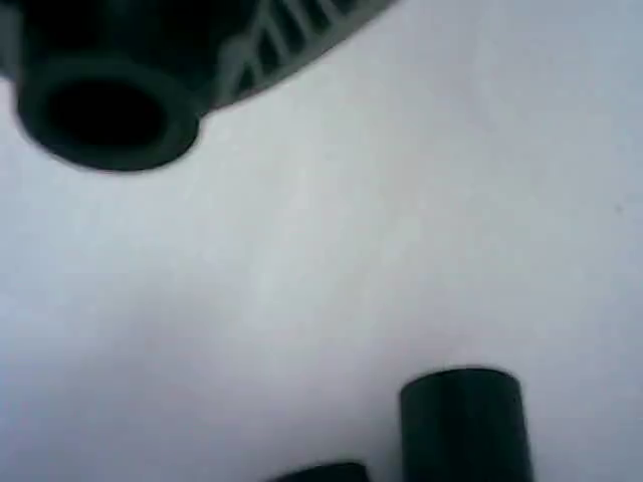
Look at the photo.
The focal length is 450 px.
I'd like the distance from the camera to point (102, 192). 17.5 centimeters
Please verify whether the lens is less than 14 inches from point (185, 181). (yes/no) Yes
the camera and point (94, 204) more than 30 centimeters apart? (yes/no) No
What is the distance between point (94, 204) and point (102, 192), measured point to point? 0.7 centimeters
